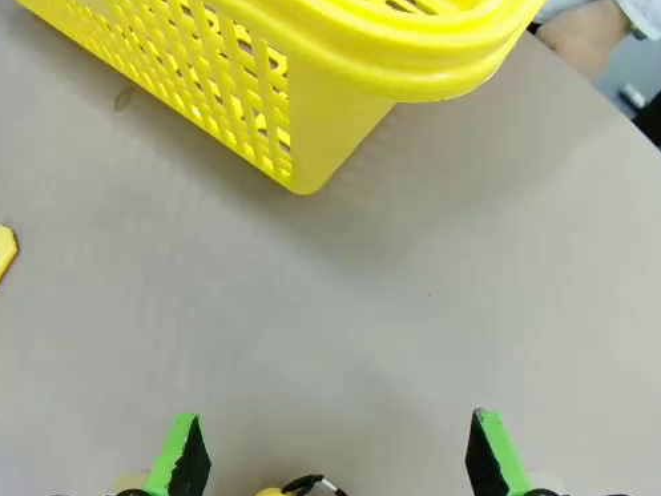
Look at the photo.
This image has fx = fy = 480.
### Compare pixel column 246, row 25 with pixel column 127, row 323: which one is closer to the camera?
pixel column 246, row 25

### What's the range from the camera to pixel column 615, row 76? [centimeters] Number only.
156.8

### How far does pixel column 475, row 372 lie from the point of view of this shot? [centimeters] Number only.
25.8

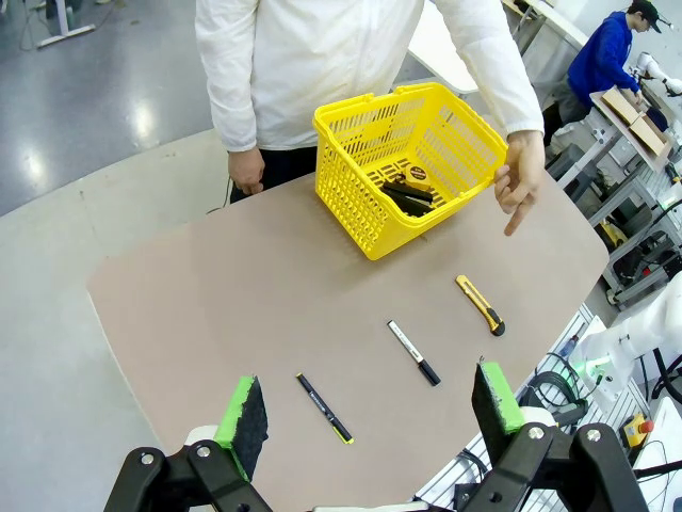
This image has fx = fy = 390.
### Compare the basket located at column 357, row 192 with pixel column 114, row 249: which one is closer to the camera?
basket located at column 357, row 192

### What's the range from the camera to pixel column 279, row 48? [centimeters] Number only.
56.8

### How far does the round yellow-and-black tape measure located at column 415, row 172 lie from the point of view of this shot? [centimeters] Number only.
82.8

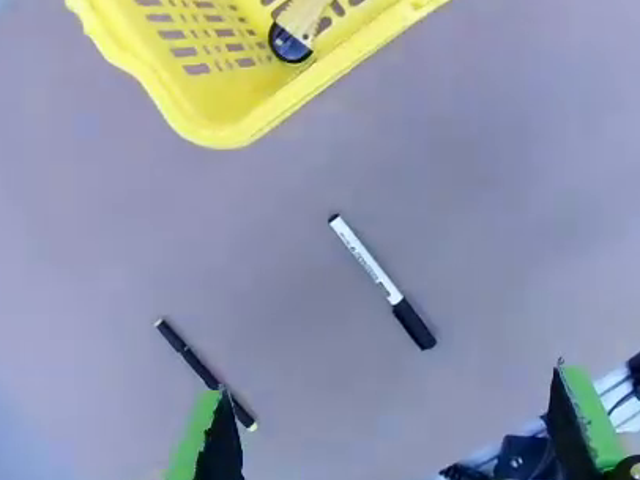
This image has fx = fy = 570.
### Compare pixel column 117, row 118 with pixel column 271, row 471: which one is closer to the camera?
pixel column 117, row 118

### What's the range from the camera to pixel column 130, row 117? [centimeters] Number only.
45.3

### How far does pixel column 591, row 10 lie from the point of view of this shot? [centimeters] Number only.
38.4

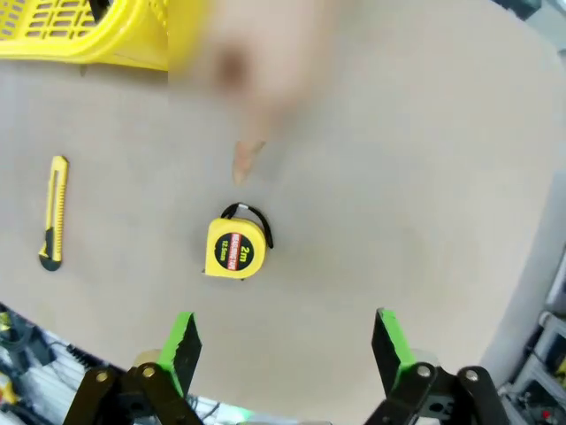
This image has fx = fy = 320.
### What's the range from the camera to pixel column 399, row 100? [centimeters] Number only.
29.8

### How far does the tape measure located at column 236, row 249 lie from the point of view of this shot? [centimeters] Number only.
30.5

